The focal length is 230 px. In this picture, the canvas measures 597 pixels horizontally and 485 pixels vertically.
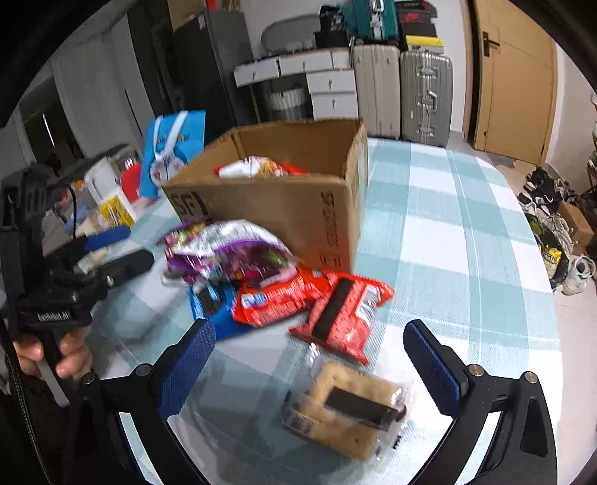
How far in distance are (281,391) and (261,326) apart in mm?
70

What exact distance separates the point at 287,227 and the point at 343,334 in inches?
4.25

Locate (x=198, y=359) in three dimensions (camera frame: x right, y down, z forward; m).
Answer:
(-0.048, 0.044, 0.084)

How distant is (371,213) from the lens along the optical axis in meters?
0.313

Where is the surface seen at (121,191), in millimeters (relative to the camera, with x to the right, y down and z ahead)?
(-658, -234, 576)

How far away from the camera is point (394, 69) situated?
45.94 inches

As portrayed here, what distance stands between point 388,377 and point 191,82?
3.073m

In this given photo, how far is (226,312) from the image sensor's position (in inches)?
7.97

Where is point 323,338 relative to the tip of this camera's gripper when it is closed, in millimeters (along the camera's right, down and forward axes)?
(10, 26, 44)

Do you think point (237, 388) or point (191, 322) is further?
point (191, 322)

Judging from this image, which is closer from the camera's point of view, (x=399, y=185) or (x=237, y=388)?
(x=237, y=388)

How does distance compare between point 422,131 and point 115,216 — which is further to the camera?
point 422,131

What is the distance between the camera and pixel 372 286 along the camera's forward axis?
0.200 meters

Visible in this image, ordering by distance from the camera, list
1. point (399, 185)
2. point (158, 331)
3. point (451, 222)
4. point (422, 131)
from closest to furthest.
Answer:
1. point (158, 331)
2. point (451, 222)
3. point (399, 185)
4. point (422, 131)

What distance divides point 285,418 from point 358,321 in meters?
0.103

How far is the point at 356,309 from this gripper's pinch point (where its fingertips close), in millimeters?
67

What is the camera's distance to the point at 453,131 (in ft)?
6.132

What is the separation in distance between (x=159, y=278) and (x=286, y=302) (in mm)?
225

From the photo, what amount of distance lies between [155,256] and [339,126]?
35.5 cm

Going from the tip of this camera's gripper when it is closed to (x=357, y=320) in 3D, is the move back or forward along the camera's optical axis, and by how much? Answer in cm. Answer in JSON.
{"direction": "forward", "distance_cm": 4.9}

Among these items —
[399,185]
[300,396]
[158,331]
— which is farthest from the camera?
[399,185]

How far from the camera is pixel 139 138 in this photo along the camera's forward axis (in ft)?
8.477

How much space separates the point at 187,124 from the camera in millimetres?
539

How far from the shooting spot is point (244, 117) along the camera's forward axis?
7.222 feet

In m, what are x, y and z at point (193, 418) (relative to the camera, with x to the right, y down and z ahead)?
(-0.111, 0.152, 0.157)

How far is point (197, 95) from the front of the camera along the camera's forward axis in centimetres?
195.5

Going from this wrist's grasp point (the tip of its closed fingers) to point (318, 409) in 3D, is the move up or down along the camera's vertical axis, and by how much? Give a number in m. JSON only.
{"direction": "down", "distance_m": 0.077}
